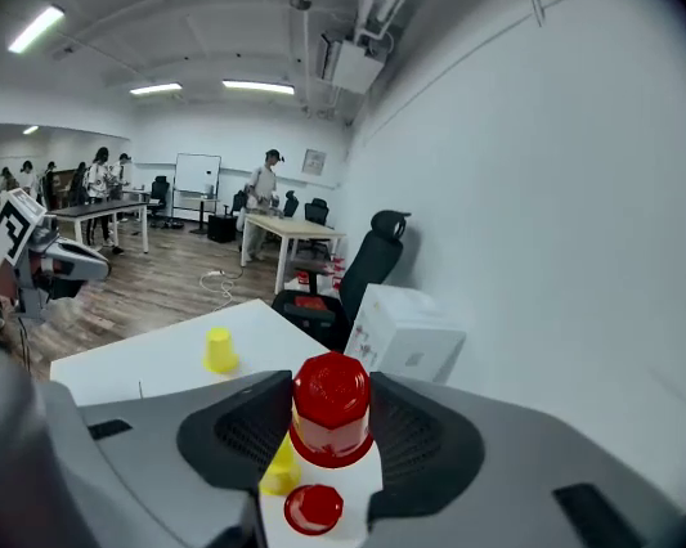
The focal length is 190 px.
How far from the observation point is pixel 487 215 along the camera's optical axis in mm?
590

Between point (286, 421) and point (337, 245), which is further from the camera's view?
point (337, 245)

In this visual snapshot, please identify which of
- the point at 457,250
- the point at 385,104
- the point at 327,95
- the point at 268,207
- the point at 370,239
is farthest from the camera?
the point at 327,95

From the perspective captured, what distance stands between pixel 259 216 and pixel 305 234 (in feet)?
2.846

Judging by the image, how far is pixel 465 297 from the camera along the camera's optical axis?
64.3 cm

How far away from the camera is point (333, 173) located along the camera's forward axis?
14.263ft

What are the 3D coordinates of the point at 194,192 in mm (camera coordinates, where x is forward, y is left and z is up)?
(3757, 3524, 1981)

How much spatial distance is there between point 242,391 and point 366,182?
245.4 cm

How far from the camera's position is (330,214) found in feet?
14.696

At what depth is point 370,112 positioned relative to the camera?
8.570ft

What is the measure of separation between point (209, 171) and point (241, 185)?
0.854 m

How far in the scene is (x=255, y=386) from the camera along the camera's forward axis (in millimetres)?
72

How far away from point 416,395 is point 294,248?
3.321 m

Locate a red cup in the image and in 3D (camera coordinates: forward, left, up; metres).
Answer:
(332, 404), at (0.089, 0.005, -0.067)

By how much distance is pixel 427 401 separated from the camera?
63mm

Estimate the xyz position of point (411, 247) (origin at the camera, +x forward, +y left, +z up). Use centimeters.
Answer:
(106.7, -38.5, 14.9)

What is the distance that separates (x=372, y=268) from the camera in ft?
3.379

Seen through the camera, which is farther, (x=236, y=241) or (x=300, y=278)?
(x=236, y=241)
